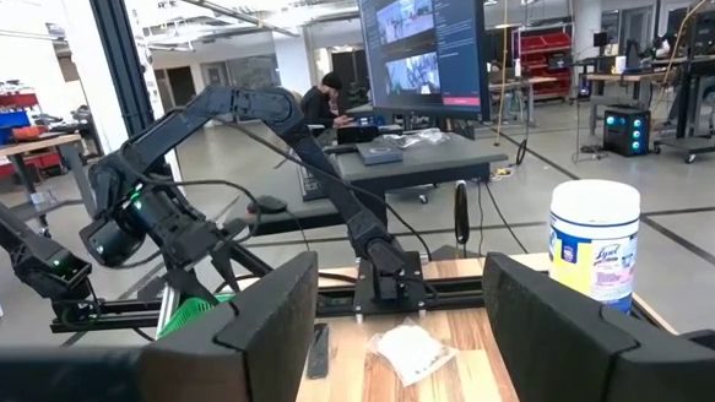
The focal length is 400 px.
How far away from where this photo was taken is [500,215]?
320.1cm

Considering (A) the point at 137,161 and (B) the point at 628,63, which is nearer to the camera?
(A) the point at 137,161

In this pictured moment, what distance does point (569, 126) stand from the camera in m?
5.736

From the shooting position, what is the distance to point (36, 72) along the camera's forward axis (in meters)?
4.952

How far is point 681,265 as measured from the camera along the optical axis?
7.418 ft

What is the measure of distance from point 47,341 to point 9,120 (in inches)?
83.60

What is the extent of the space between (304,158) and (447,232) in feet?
8.361

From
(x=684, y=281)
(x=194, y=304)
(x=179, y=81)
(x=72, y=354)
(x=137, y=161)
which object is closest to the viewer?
(x=72, y=354)

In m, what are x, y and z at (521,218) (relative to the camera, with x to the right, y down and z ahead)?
(1.307, 0.141, 3.149)

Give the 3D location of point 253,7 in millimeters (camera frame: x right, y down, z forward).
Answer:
(-1324, -2452, 5044)

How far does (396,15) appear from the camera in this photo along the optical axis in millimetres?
1127

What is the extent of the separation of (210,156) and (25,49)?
99.02 inches

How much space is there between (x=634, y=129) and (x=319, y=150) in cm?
483.2

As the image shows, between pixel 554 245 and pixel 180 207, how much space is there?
1.862ft

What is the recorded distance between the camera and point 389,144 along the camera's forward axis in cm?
125.6

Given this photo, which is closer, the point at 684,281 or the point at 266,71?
the point at 684,281

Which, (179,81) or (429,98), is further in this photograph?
(179,81)

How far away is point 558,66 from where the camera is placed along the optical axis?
5.410 metres

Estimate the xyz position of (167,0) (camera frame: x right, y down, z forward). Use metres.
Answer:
(-2.324, -2.451, 4.857)

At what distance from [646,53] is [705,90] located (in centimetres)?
80.5

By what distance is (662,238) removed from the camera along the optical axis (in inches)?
101.38

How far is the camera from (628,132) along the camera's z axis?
4.347 m

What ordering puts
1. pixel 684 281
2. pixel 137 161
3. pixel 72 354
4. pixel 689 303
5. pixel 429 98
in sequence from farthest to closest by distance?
pixel 684 281
pixel 689 303
pixel 429 98
pixel 137 161
pixel 72 354
